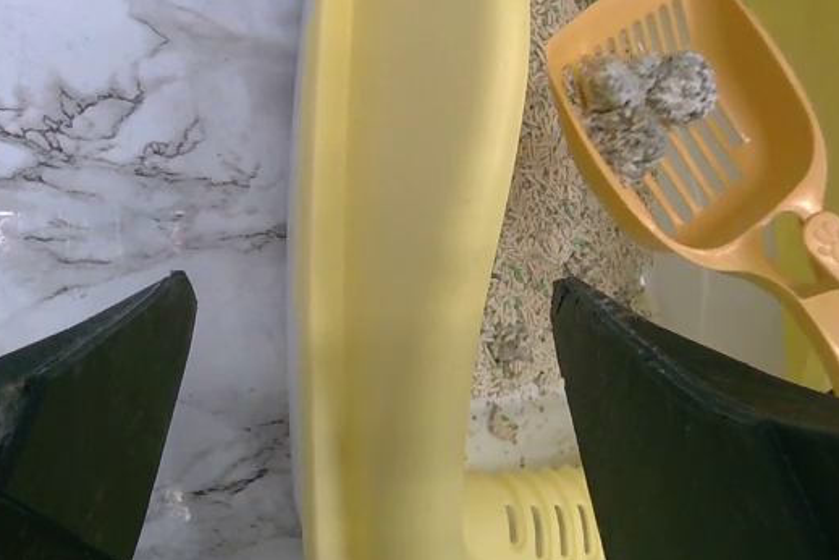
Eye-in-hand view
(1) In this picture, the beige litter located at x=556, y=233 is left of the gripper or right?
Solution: right
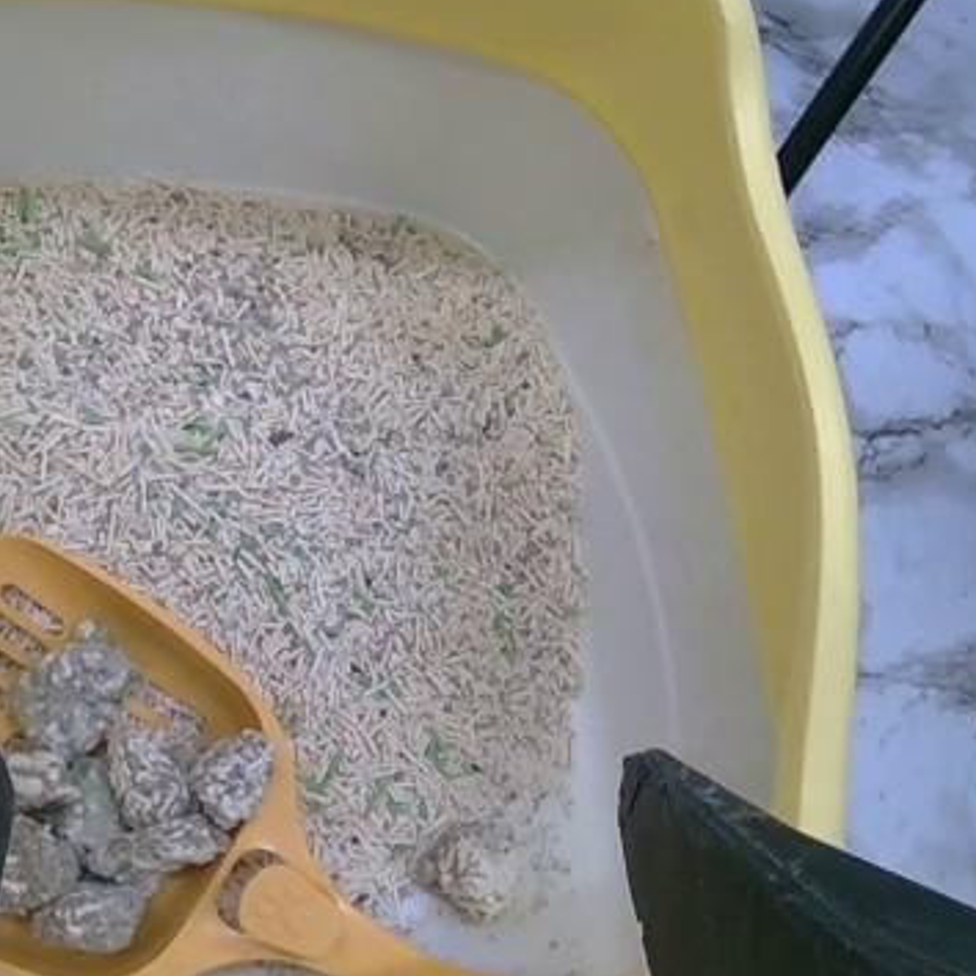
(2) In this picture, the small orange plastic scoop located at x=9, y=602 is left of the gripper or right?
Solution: left
